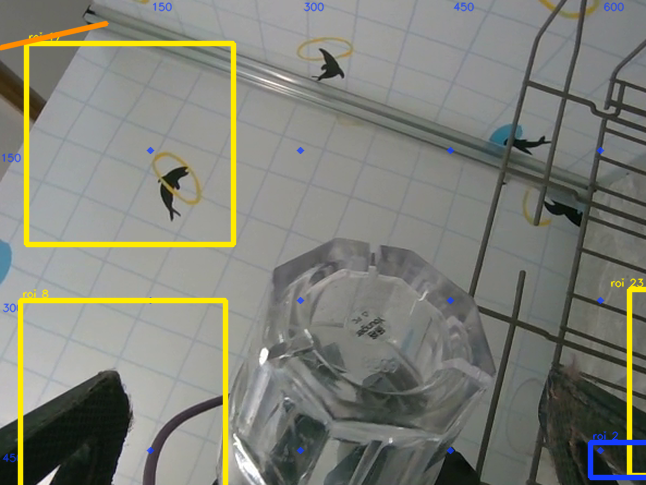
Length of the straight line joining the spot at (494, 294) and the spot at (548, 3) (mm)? 430 mm
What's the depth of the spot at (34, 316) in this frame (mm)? 680 mm
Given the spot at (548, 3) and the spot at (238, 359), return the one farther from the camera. The spot at (238, 359)
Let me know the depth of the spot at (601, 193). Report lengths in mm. 655 mm
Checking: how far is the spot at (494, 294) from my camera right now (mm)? 708 mm
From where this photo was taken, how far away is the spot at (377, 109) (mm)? 743 mm
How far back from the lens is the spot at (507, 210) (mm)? 740 mm
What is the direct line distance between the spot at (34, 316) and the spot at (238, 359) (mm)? 336 mm
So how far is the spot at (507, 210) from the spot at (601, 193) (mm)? 143 mm
